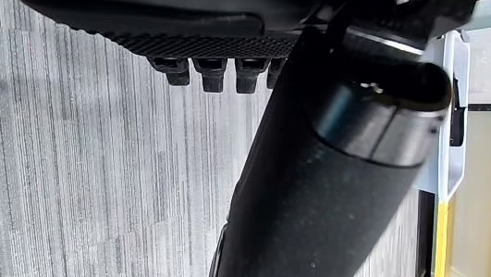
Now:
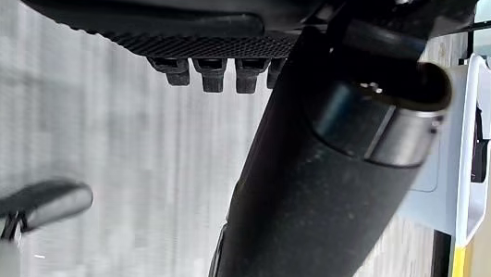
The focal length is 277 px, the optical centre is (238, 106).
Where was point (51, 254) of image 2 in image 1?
[80, 231]
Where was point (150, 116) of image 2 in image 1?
[160, 101]
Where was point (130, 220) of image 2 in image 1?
[148, 198]
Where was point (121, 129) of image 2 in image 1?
[135, 114]
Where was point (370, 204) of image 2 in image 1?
on the gripper
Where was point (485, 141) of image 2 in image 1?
[462, 108]
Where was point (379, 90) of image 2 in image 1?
on the gripper
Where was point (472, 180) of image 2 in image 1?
[451, 144]
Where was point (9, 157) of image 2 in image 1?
[36, 144]
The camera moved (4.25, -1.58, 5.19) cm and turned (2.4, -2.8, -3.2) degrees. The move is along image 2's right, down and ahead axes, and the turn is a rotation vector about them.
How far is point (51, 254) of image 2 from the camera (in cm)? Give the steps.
Same point in image 1: (80, 231)
Lens distortion: small
With the camera's turn undone = (80, 231) rotated by (-2.4, 2.8, 3.2) degrees = (88, 233)
Disparity in x = 88 - 51 = 37 px
Pixels from centre = 88 - 238 = -150 px
Depth = (focal length * move right - pixels from centre * move ahead) / disparity = (277 * 4.25 - (-150) * 5.19) / 37 = (1177.25 - (-778.5)) / 37 = 1955.75 / 37 = 52.9 cm
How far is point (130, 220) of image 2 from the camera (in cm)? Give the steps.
Same point in image 1: (148, 198)
Lens distortion: small
With the camera's turn undone = (148, 198) rotated by (-2.4, 2.8, 3.2) degrees = (156, 205)
Disparity in x = 156 - 130 = 26 px
Pixels from centre = 156 - 238 = -82 px
Depth = (focal length * move right - pixels from centre * move ahead) / disparity = (277 * 4.25 - (-82) * 5.19) / 26 = (1177.25 - (-425.58)) / 26 = 1602.83 / 26 = 61.6 cm
